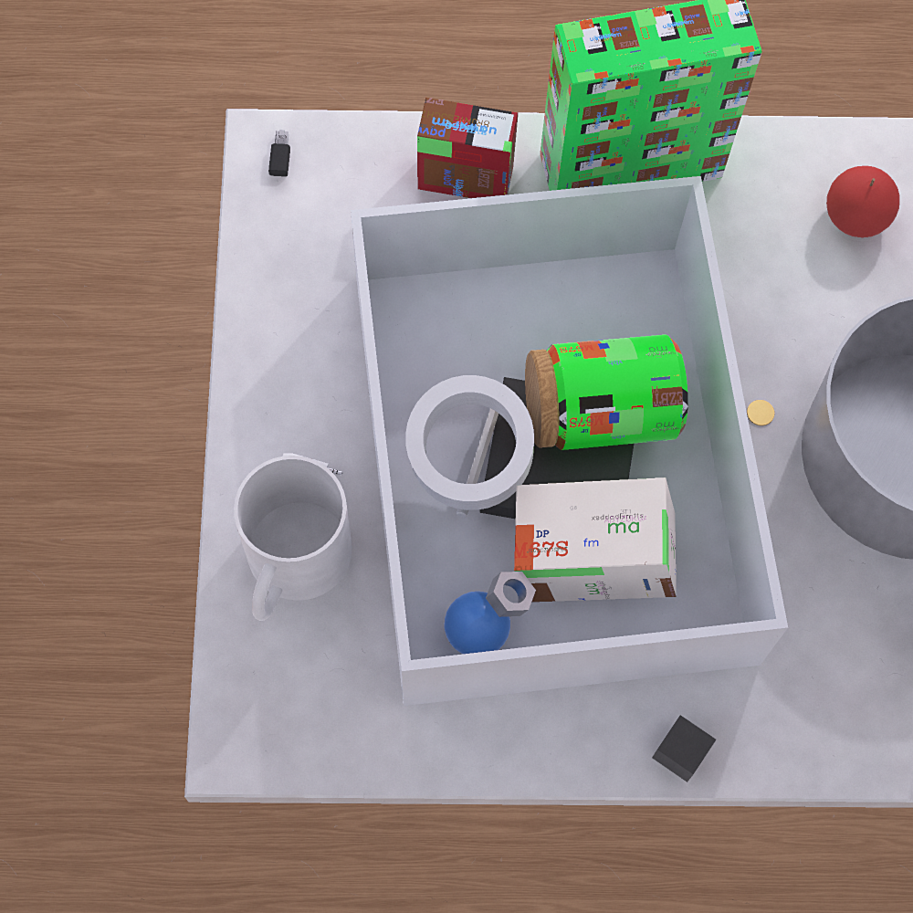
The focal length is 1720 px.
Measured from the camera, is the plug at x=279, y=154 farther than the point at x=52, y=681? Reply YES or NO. NO
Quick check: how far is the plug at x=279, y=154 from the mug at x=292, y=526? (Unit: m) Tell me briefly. Around 0.36 m, point to point.
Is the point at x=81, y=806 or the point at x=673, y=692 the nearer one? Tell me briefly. Closer: the point at x=673, y=692
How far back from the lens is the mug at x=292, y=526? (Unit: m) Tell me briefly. I'd estimate 1.47 m.
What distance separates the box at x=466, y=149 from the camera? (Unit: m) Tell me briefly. Depth: 1.52 m.
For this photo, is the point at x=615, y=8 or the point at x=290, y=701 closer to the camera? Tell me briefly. The point at x=290, y=701, I think.
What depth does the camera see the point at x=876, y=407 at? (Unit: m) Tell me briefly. Depth: 1.52 m.
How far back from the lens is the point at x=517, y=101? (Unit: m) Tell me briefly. Maybe 2.65 m.
